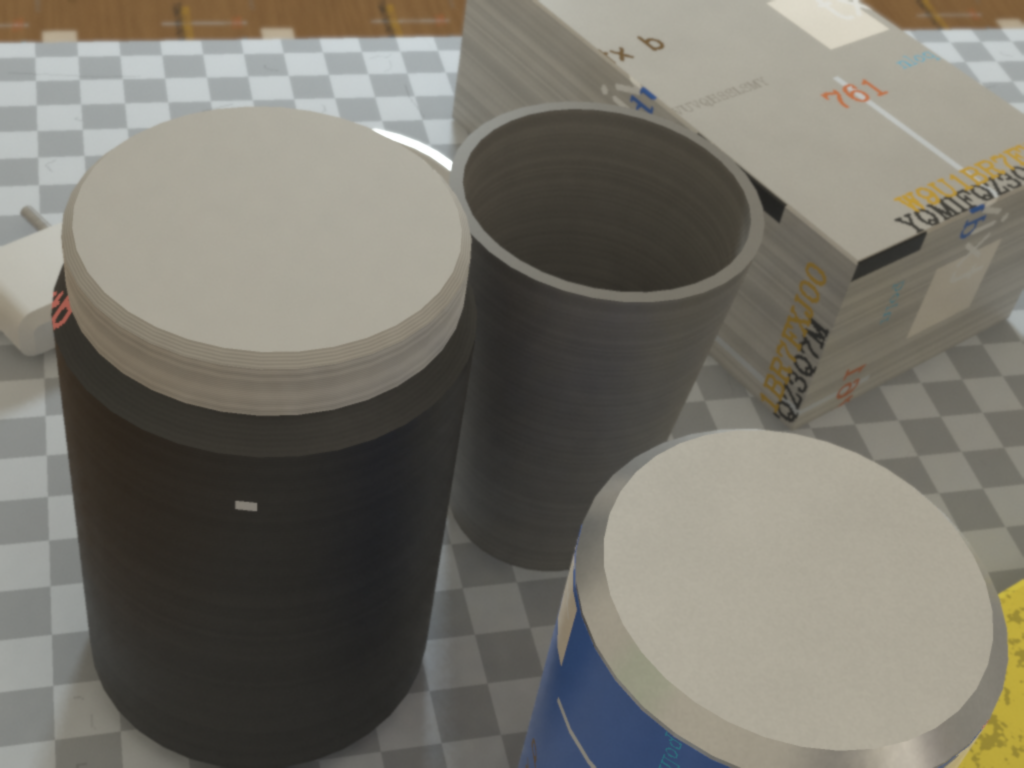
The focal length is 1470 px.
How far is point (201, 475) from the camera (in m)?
0.254
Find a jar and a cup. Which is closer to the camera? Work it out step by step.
Jar: pixel (261, 424), depth ≈ 24.9 cm
Cup: pixel (577, 345), depth ≈ 31.0 cm
Compare the depths: 24.9 < 31.0
Closer to the camera: jar
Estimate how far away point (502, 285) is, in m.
0.307
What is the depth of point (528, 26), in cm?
45.8
